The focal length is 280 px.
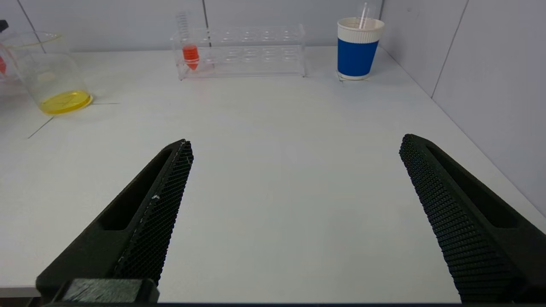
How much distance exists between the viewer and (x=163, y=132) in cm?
38.7

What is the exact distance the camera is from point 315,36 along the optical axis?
2.154 ft

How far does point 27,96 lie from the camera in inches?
19.04

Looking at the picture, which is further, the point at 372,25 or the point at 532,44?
the point at 372,25

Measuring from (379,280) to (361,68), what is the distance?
0.38m

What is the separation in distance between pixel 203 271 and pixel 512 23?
0.40 m

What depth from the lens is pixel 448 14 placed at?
1.298 feet

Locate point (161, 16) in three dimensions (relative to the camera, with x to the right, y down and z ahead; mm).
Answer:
(-257, -319, 623)

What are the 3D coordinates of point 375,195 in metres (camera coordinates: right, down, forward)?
(0.104, 0.040, 0.287)

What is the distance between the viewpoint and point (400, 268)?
0.736ft

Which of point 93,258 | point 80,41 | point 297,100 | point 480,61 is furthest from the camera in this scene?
point 80,41

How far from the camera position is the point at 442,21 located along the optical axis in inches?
16.21

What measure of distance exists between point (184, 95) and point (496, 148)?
449 millimetres

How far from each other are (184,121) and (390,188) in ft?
0.96

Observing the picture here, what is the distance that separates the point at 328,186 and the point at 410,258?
0.10 metres

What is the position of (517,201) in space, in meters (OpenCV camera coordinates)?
(0.245, 0.045, 0.278)

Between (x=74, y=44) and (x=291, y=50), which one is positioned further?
(x=74, y=44)

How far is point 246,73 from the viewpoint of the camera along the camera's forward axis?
0.53 metres

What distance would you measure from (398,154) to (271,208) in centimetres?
17.4

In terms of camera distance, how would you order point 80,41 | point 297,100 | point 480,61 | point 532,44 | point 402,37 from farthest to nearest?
point 80,41 > point 402,37 > point 297,100 > point 480,61 > point 532,44

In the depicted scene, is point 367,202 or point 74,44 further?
point 74,44

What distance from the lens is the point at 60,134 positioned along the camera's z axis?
38.6 centimetres

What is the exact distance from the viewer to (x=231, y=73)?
528 mm
